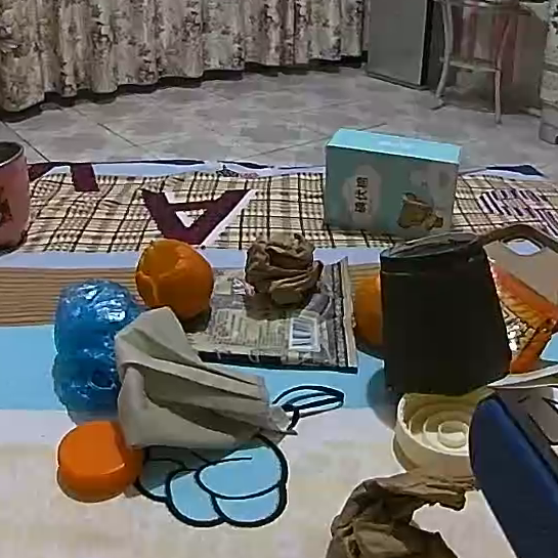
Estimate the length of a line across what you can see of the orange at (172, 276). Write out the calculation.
Actual span ≈ 4.9 cm
Edges: (139, 262), (211, 294)
Span in the image = √((211 - 139)² + (294 - 262)²) = 79 px
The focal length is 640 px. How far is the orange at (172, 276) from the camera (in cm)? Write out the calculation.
Depth = focal length · actual span / span in the image = 640 · 4.9 / 79 = 39.7 cm
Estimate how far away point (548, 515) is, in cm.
7.5
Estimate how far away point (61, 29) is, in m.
2.456
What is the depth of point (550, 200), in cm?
56.1
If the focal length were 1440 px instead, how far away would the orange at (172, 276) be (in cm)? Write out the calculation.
Depth = focal length · actual span / span in the image = 1440 · 4.9 / 79 = 89.3 cm
